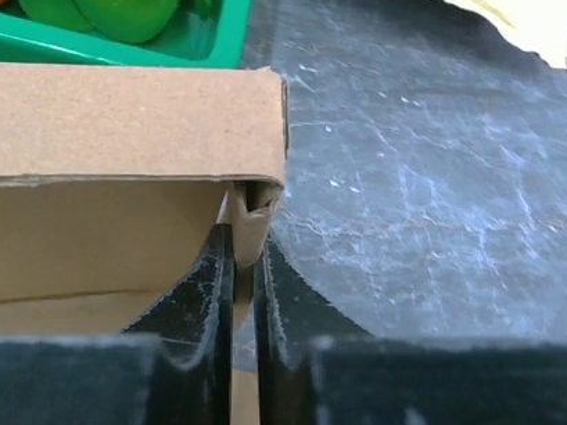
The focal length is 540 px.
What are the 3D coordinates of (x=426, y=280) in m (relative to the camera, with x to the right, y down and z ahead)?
(0.065, 0.031, 0.255)

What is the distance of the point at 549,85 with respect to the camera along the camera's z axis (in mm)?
349

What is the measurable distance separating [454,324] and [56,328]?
0.548ft

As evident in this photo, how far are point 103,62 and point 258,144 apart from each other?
0.112 meters

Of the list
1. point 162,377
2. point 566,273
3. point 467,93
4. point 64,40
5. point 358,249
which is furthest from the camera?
point 467,93

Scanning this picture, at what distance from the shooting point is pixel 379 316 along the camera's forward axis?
0.787 feet

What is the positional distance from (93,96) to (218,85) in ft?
0.080

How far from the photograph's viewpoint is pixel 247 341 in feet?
0.717

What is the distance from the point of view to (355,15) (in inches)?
13.07

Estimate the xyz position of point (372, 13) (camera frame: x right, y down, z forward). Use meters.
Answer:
(0.056, -0.126, 0.338)

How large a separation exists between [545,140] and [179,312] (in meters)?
0.294

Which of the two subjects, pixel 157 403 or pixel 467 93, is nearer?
pixel 157 403

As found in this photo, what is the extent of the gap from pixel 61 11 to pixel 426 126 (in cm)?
20.2

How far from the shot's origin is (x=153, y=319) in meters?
0.087

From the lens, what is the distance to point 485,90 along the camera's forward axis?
12.98 inches

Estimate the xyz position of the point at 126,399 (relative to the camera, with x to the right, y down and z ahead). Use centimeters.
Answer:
(-1.2, 1.4, 4.1)

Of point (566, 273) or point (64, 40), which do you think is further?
point (566, 273)

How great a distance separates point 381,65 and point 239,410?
0.679 ft

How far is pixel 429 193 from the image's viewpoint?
0.918 feet

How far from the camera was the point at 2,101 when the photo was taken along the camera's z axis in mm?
94

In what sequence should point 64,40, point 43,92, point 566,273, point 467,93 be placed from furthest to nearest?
point 467,93 > point 566,273 > point 64,40 > point 43,92

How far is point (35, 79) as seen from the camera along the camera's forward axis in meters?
0.097

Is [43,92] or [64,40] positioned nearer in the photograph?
[43,92]
